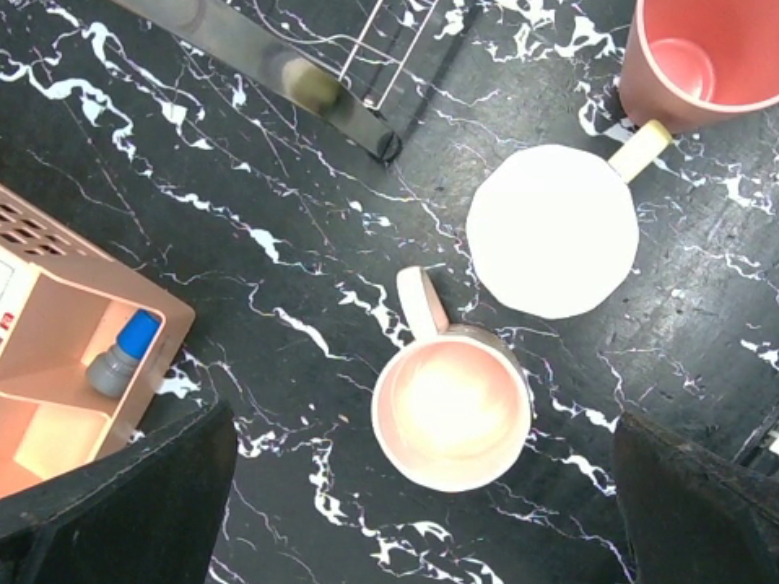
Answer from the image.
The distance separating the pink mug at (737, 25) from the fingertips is 31.8 centimetres.
